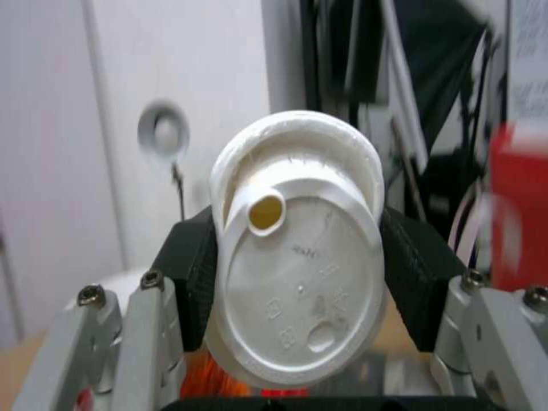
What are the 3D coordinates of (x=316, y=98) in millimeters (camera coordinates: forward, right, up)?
(985, 151, 283)

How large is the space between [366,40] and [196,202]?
2.673ft

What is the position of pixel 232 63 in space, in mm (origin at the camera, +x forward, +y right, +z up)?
(912, -140, 349)

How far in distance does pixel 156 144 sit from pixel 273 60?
0.440 metres

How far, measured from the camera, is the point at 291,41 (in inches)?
40.20

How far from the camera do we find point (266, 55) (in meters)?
0.881

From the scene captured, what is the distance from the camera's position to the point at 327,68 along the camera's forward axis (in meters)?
0.981

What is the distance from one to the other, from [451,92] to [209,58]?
97.8 cm

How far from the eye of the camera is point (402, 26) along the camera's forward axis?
110.7 cm

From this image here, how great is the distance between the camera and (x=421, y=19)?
1115mm

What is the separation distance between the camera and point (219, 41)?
91.9cm

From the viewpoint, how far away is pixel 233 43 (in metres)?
0.900

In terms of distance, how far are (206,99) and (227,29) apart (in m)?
0.187

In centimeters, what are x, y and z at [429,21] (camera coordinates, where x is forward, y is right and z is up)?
(111.8, 63.9, 56.0)

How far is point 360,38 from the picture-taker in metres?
1.053

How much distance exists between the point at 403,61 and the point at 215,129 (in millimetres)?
791

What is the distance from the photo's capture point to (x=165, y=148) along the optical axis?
72.8 centimetres

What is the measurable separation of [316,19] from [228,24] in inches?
12.15
